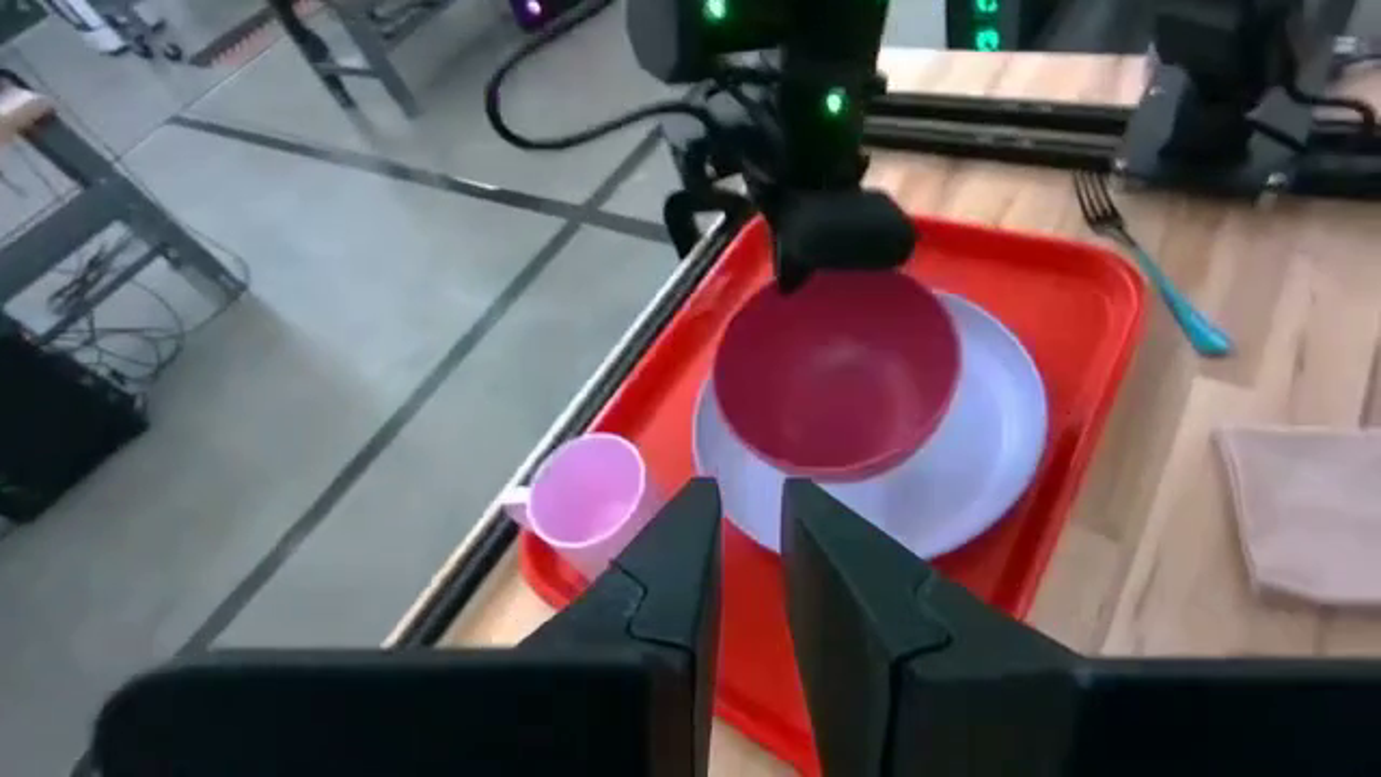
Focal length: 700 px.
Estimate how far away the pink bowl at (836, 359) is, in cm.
42.7
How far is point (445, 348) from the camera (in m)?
2.200
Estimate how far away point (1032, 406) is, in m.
0.484
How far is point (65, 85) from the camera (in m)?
4.013
